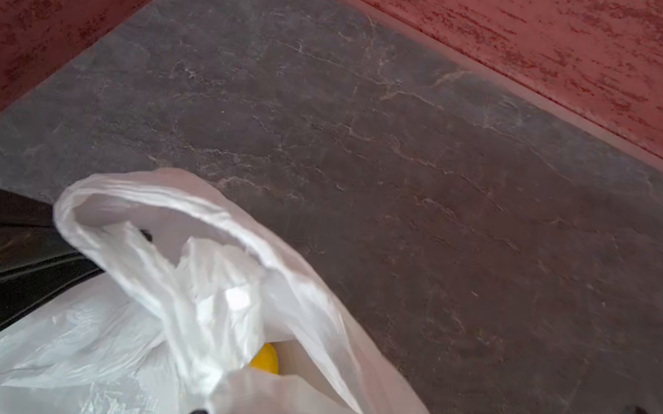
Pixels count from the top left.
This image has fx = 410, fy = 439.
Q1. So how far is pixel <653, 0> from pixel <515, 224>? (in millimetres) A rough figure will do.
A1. It comes to 210 mm.

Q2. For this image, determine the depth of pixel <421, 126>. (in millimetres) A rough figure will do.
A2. Pixel <421, 126> sits about 454 mm away.

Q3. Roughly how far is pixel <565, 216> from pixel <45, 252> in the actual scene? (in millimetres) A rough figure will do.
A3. About 386 mm.

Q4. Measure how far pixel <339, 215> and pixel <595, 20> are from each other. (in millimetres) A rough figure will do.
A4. Estimated: 300 mm.

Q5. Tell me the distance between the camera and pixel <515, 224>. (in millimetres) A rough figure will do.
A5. Approximately 380 mm.

